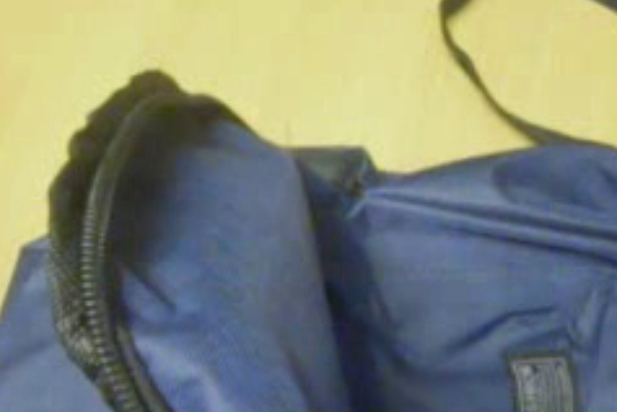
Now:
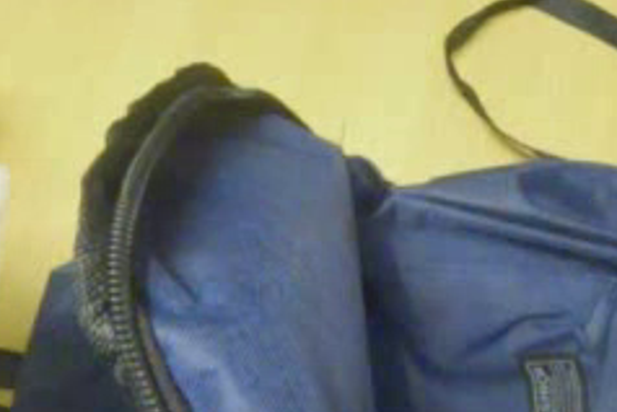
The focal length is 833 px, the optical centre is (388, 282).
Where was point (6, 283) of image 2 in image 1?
out of view
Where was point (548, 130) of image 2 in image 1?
[547, 102]
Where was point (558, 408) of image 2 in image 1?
[547, 408]
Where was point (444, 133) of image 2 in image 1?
[438, 104]
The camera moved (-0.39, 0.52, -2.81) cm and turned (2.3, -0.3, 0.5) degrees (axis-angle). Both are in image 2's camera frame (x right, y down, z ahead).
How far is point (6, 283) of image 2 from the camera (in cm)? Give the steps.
In image 1: out of view, so can't triangulate
Depth ≈ 50.3 cm
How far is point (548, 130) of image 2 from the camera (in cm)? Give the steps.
In image 1: (547, 102)
Lens distortion: too large to triangulate
Depth ≈ 51.4 cm
